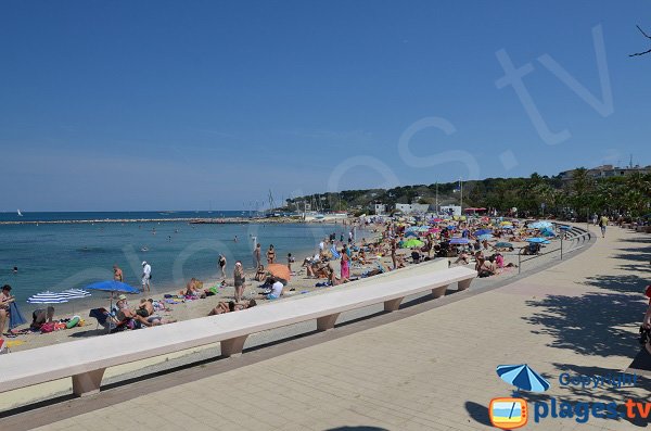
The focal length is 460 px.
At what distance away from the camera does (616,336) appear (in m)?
6.83

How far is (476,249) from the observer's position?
24.9 m

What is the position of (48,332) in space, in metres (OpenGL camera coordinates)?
(-7.24, -3.06, -12.07)

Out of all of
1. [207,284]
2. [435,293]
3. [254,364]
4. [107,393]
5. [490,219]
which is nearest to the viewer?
[107,393]

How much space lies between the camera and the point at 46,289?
21641 millimetres

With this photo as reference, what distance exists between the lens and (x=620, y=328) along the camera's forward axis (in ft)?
23.9

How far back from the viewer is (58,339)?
11203mm

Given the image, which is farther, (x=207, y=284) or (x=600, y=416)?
(x=207, y=284)

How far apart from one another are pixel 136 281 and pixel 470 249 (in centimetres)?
1760

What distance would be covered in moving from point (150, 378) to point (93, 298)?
49.4ft

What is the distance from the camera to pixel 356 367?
545 centimetres

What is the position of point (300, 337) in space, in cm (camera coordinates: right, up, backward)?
(-38, -181, -689)

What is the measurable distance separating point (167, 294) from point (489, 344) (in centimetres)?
1382

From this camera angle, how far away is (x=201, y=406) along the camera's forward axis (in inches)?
171

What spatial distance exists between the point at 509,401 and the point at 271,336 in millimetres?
4356

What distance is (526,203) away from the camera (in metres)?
72.6

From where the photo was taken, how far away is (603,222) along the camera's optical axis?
28969mm

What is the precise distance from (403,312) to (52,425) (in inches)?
229

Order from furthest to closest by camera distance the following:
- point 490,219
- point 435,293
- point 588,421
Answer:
point 490,219, point 435,293, point 588,421

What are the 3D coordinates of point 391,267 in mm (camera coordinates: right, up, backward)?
(3165, -2511, -22281)

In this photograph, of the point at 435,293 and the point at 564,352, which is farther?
the point at 435,293

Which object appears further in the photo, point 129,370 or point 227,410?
point 129,370

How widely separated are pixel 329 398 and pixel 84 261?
37.2 m
